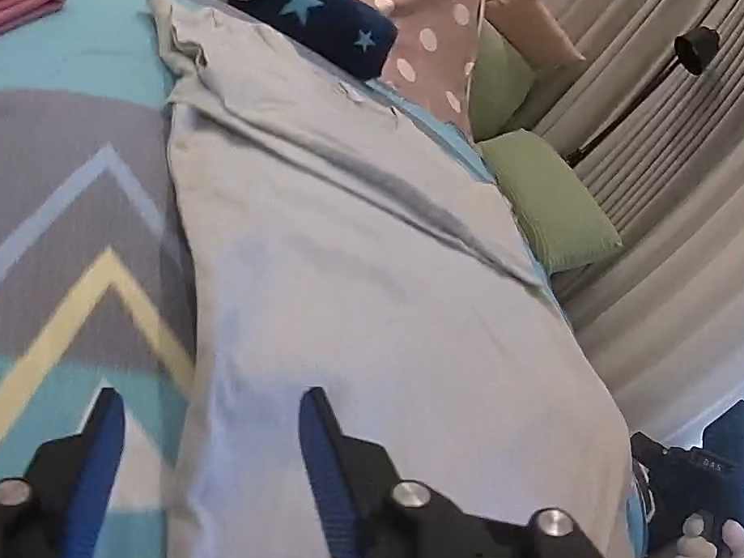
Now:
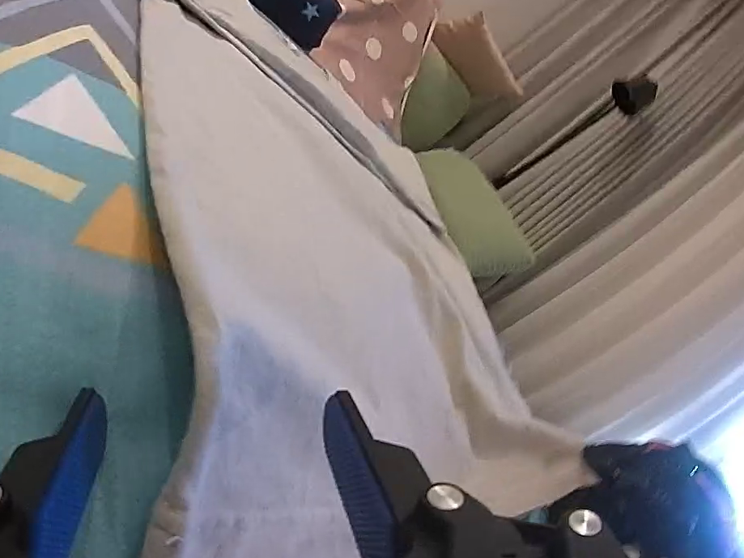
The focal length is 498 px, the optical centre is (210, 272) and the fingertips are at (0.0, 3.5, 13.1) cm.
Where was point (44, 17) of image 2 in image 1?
[48, 262]
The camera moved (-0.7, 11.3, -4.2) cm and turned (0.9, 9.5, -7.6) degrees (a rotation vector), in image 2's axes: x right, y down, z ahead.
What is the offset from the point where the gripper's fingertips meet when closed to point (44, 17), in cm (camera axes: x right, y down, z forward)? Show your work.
Same point in image 1: (48, 262)
Lens distortion: too large to triangulate
Depth ≈ 21.0 cm
Right of the camera ≈ -8.1 cm
Down from the camera ≈ -12.4 cm
Offset = (right, down, depth) - fingertips = (-8.1, -12.4, 21.0) - (0.0, 3.5, 13.1) = (-8.1, -15.9, 7.9) cm
Would closing now pinch that exact spot? no
